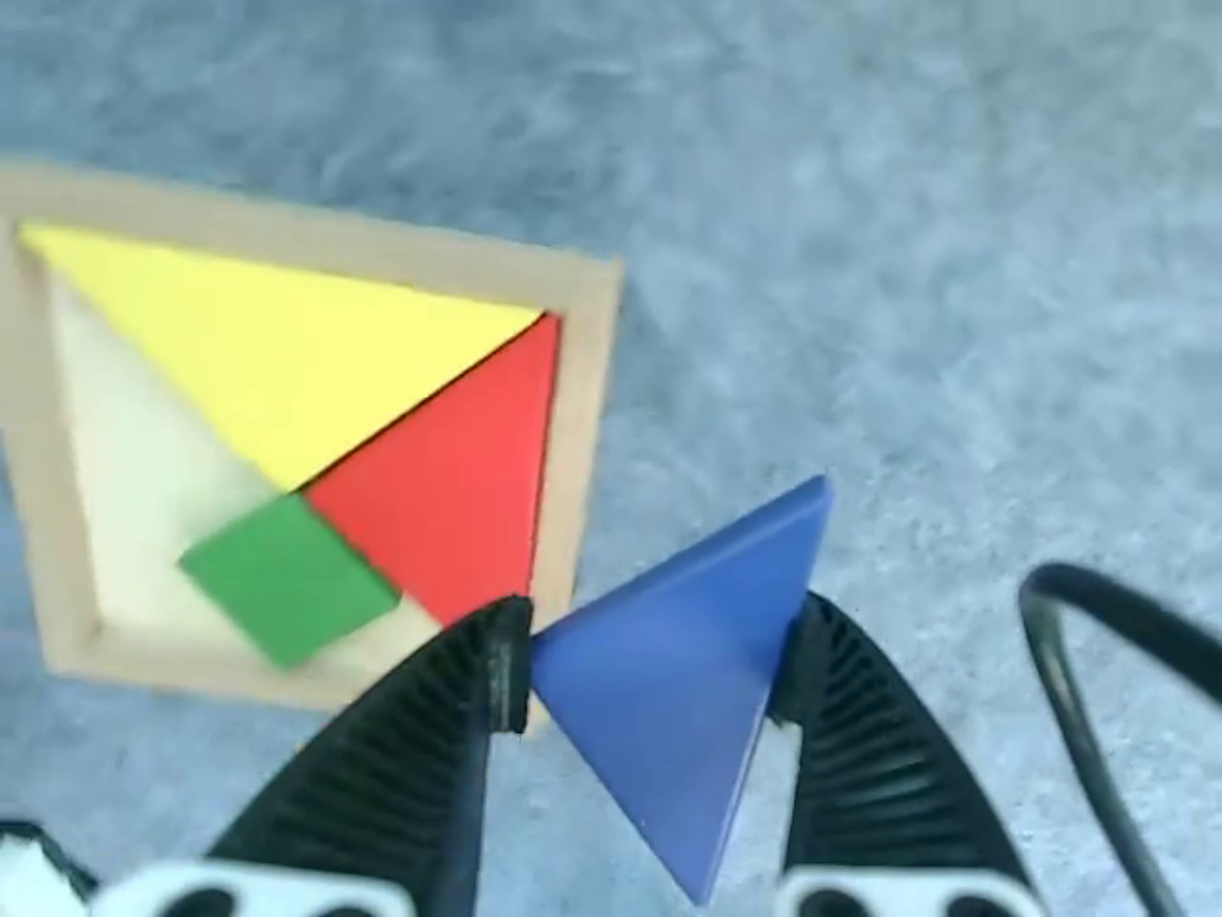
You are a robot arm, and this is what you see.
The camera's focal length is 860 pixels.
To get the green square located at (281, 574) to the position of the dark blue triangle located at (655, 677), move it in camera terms 8 centimeters to the right, 0 centimeters down and 7 centimeters back.
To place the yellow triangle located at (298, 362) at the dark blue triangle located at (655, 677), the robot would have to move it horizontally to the right in the image.
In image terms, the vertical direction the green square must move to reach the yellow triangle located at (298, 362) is up.
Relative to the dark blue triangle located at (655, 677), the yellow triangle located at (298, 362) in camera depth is farther.
